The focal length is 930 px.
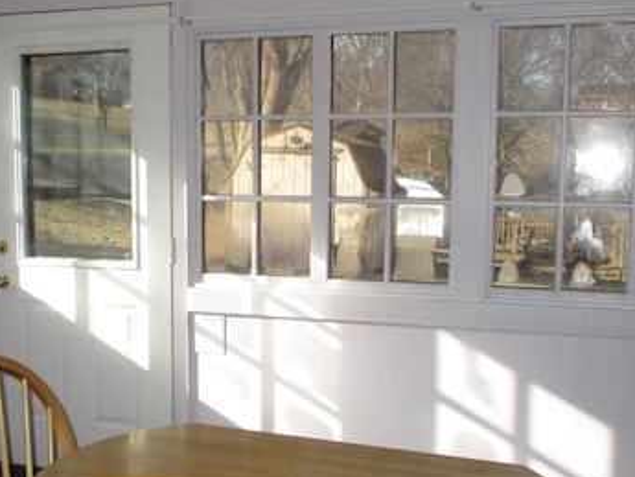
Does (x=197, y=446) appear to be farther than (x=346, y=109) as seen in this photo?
No

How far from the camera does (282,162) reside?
3743mm

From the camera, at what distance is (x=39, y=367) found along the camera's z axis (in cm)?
400

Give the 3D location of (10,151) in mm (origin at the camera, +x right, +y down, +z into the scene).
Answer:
(-1343, -381, 3978)

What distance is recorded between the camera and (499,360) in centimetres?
354

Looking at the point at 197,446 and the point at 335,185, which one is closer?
the point at 197,446

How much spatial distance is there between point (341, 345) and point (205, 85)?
1191 mm

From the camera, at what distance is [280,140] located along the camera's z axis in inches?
147

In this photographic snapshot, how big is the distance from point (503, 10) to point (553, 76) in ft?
0.99

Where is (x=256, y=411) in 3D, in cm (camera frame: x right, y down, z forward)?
(-25, 71, 378)

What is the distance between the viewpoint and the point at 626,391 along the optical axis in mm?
3448

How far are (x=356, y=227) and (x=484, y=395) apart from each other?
2.64ft

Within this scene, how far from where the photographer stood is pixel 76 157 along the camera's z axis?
155 inches

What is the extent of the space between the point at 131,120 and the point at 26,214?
65cm

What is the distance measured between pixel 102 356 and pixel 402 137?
156 cm

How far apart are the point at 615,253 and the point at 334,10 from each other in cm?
138

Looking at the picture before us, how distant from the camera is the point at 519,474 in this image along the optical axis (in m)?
2.04

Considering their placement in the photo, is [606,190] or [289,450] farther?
[606,190]

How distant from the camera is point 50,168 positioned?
398cm

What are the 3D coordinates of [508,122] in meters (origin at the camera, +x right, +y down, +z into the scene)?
(0.70, -0.43, 3.55)

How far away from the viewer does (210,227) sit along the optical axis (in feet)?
12.6
